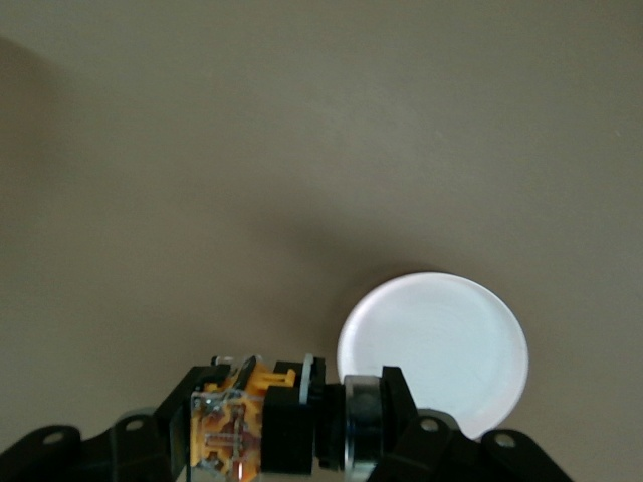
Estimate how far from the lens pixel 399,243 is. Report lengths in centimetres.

Roughly 39.3 cm from the viewpoint.

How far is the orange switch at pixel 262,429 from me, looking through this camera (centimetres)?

It's roughly 11.9 cm from the lens.

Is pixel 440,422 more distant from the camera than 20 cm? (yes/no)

No

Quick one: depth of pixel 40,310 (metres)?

Estimated at 0.449 m.

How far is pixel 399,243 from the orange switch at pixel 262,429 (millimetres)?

They're about 295 mm apart.

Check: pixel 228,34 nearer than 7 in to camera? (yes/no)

No

